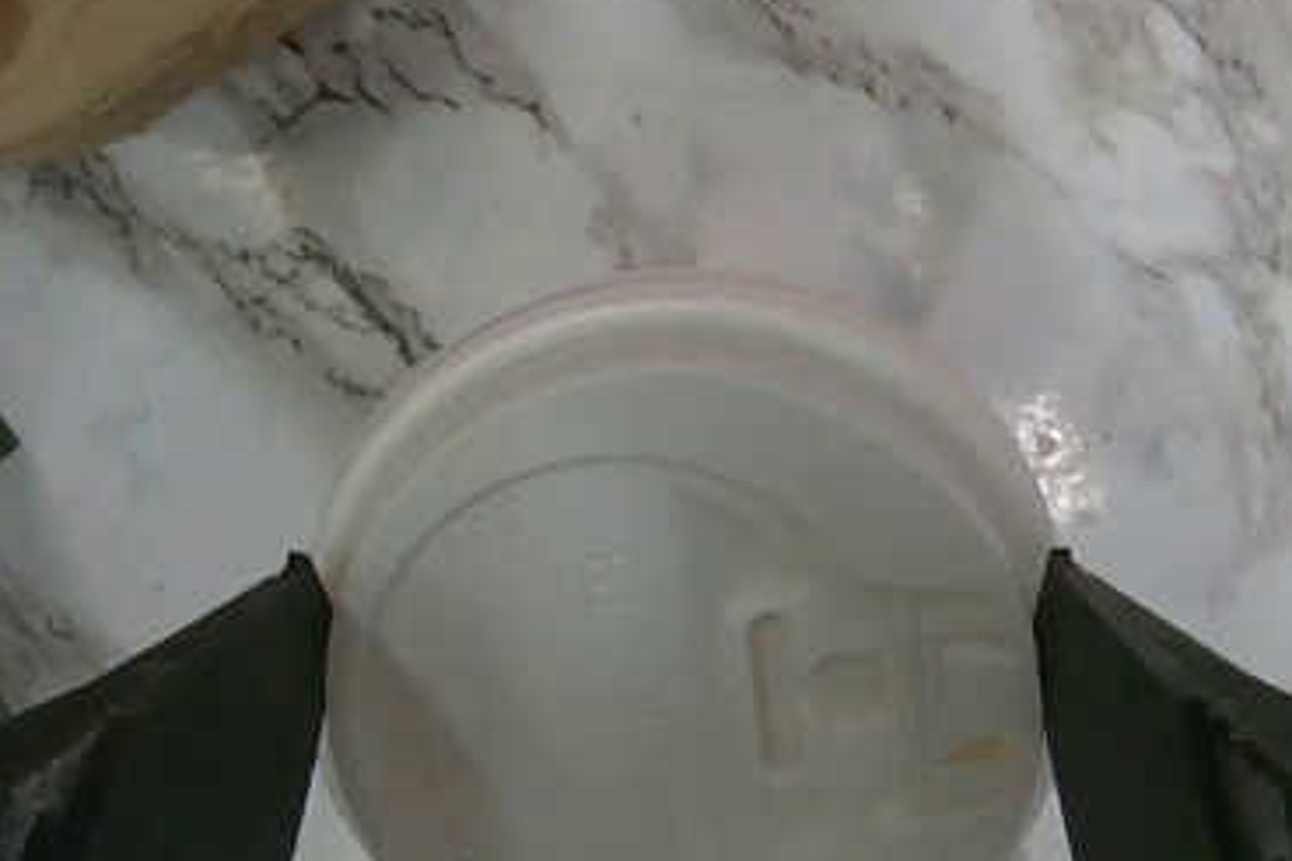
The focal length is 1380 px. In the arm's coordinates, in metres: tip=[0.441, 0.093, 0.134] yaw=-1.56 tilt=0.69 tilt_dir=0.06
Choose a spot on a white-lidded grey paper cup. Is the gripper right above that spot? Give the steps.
White-lidded grey paper cup: at (660, 638)
Spot straight below the gripper: (678, 612)
Offset right in the picture: about -0.002 m
Offset up in the picture: about -0.001 m
Picture right, in the arm's axes = (cos(yaw), sin(yaw)) = (cos(-1.56), sin(-1.56)) = (0.011, -1.000)
Picture up, in the arm's axes = (-sin(yaw), cos(yaw)) = (1.000, 0.011)
Move = offset right * picture right + offset up * picture up = -0.002 * (0.011, -1.000) + (-0.001) * (1.000, 0.011) = (-0.001, 0.002) m
New position = tip + move = (0.441, 0.093) + (-0.001, 0.002) = (0.440, 0.095) m
Distance to move = sqrt((-0.001)^2 + 0.002^2) = 0.002 m
Lined up (within 0.02 m)? 0.002 < 0.02, so yes
